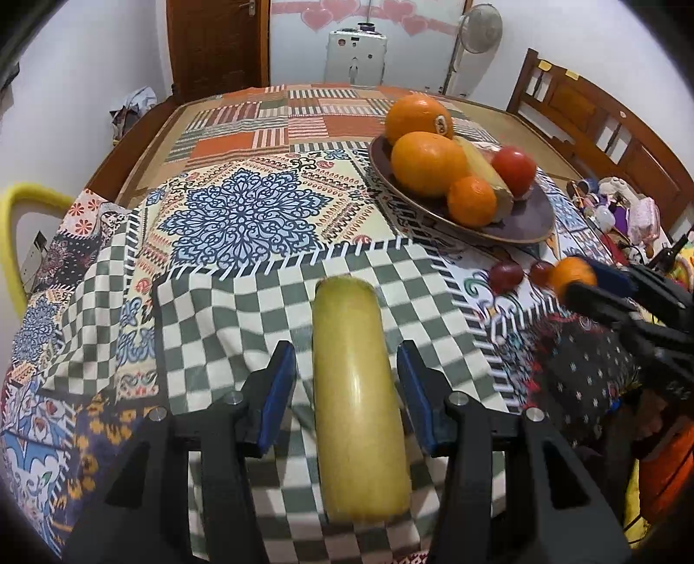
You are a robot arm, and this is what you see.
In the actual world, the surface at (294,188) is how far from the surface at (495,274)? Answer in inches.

Estimated: 7.1 inches.

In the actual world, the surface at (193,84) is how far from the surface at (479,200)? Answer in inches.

Estimated: 111.8 inches.

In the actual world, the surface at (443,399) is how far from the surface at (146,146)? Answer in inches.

Estimated: 39.3 inches.

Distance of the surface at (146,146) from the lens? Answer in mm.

It's roughly 609 millimetres from the lens.

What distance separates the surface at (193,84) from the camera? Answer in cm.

169.9 centimetres or so.

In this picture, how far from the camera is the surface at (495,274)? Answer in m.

Roughly 0.169 metres.

